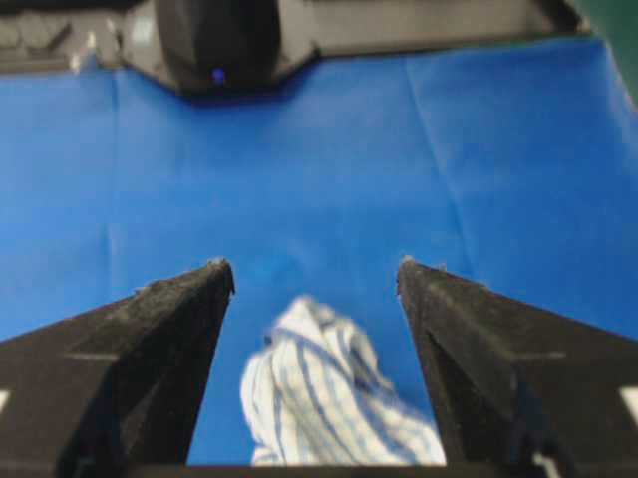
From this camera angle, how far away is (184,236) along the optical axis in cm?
50.8

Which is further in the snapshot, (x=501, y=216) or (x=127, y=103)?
(x=127, y=103)

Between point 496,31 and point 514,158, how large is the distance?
209 millimetres

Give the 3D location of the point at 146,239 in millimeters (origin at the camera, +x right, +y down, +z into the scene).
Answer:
(-132, -7, 507)

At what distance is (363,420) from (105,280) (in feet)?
0.734

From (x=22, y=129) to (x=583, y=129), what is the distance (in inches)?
20.17

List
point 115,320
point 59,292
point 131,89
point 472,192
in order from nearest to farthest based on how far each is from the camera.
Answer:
point 115,320
point 59,292
point 472,192
point 131,89

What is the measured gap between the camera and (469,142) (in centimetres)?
58.2

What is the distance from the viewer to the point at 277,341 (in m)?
0.403

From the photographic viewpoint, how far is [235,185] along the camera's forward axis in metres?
0.545

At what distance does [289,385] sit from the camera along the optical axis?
384 mm

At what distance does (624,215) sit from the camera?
1.730 ft

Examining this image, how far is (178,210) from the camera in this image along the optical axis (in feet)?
1.727

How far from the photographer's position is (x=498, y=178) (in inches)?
21.78

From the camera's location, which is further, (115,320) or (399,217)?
(399,217)

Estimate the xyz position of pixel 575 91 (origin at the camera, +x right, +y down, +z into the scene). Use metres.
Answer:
(0.253, -0.154, 0.629)

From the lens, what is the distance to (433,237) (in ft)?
1.672

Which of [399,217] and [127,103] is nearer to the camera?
[399,217]

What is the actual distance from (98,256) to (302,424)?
22.3 cm

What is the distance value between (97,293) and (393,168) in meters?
0.263

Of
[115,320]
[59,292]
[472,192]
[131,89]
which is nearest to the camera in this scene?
[115,320]

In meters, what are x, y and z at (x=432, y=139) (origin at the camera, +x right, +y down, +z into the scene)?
(0.105, -0.098, 0.583)

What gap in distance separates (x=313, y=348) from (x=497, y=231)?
205mm
